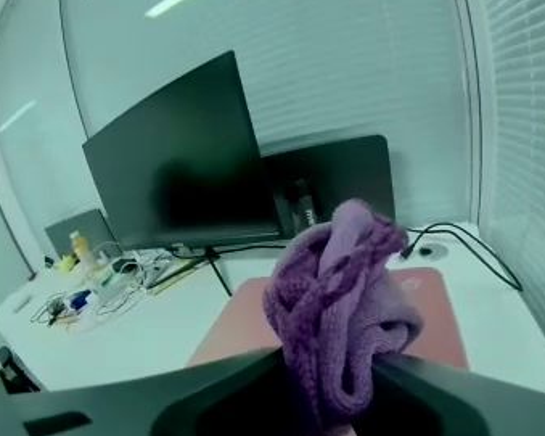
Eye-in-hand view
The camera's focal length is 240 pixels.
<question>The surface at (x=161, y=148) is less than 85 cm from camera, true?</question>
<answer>yes</answer>
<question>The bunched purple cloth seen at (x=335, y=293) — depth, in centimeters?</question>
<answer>8.3 cm or so.</answer>
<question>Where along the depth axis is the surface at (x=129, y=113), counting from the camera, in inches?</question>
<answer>21.6 in.</answer>
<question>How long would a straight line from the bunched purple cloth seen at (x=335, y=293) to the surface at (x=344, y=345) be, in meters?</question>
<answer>It comes to 0.019 m.</answer>
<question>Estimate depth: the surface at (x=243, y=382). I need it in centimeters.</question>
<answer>It's 6.3 cm away.</answer>
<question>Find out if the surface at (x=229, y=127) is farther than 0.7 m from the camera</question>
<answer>no</answer>
